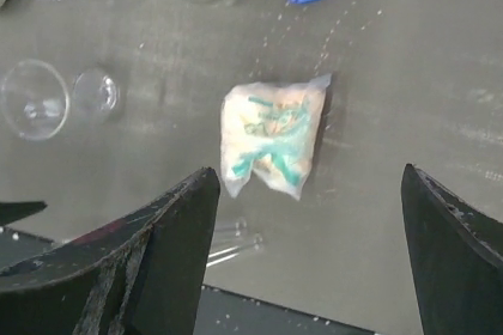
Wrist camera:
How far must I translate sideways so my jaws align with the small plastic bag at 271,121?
3.3 cm to the left, roughly.
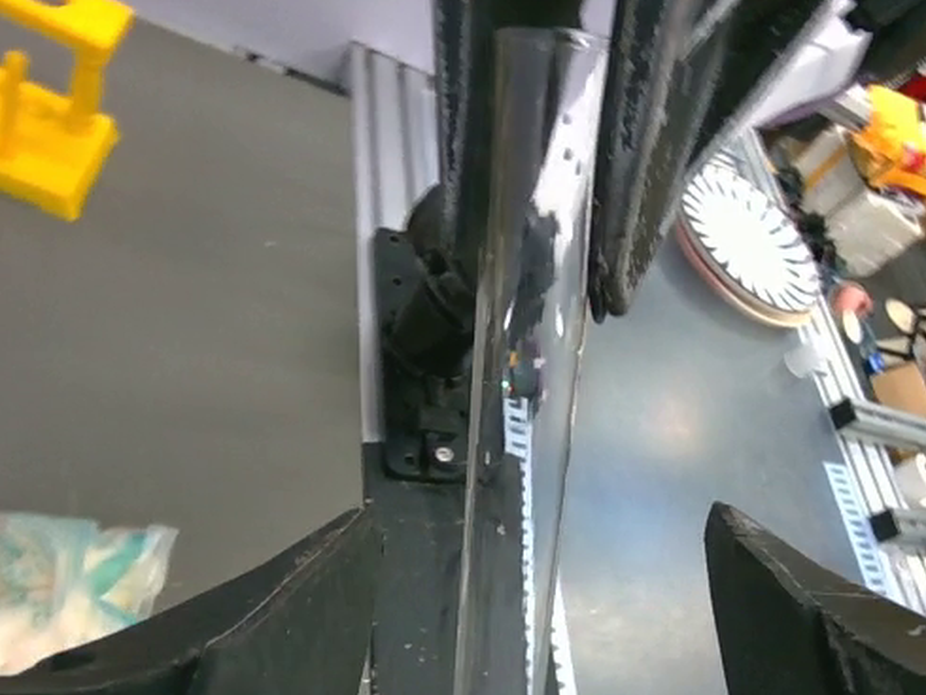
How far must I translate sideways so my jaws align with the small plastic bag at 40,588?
20.4 cm to the left, roughly.
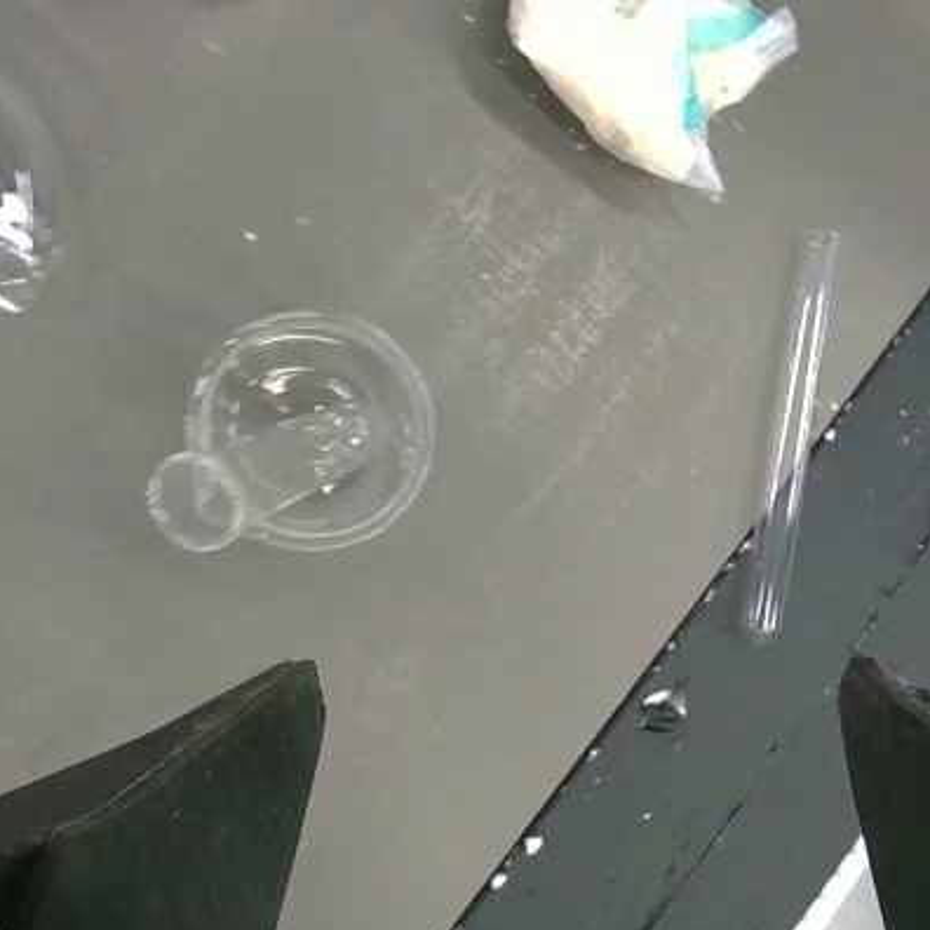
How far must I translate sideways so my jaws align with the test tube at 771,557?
7.2 cm to the right, roughly.
